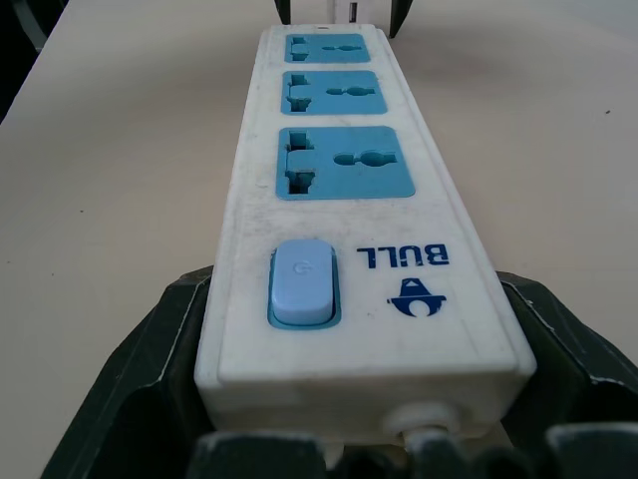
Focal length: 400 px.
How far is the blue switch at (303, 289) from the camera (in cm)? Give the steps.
True size ≈ 1.6 cm
Edges: (303, 239), (303, 326)
Size in pixels = 326 - 239 = 87 px
Depth = focal length * true size / size in pixels = 400 * 1.6 / 87 = 7.4 cm
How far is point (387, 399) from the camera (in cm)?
6.3
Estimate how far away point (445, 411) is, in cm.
6.6
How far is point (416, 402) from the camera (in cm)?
6.4
